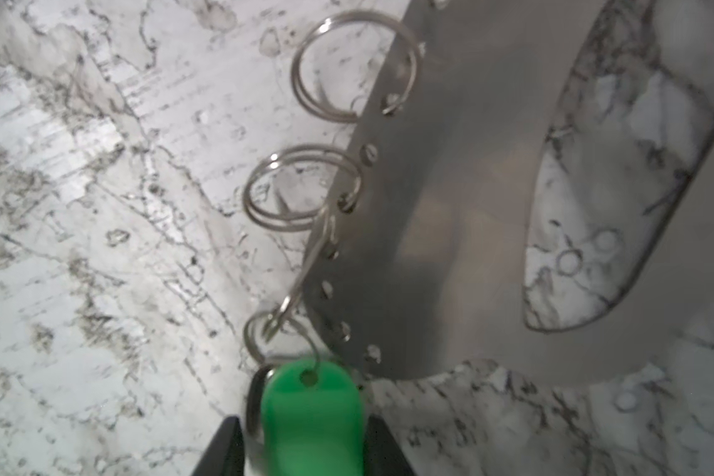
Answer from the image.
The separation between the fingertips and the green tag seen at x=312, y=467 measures 0.6 centimetres.
